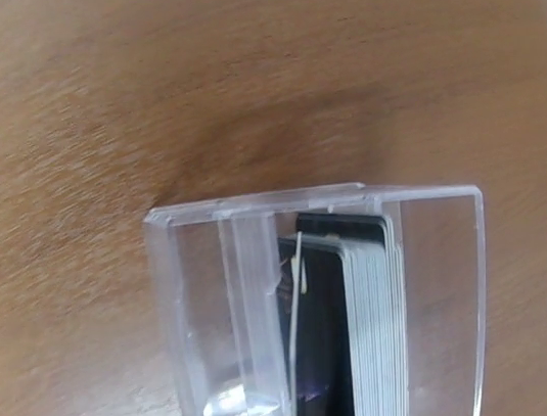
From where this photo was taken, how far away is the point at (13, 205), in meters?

0.179 m

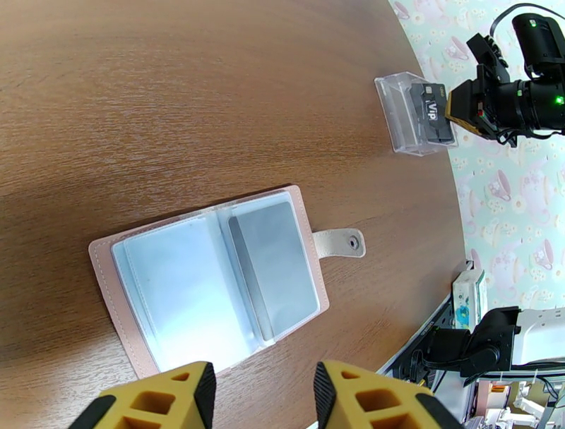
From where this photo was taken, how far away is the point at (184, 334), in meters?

0.163 m

